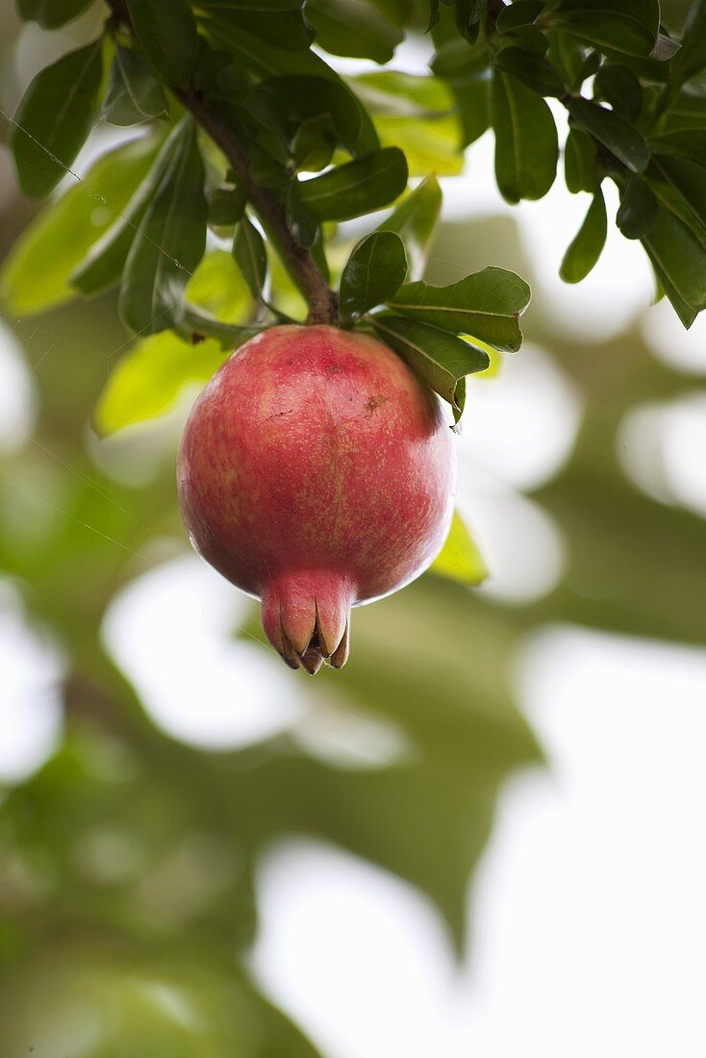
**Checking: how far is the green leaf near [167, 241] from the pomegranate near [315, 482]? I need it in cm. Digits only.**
12.7

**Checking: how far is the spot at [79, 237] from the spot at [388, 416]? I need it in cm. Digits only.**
24.4

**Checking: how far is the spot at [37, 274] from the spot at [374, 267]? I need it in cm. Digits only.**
22.3

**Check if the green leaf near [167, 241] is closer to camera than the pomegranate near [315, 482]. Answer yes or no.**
no

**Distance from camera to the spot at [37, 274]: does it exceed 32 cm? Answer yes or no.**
yes

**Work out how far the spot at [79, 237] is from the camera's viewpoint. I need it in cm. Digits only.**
66.6

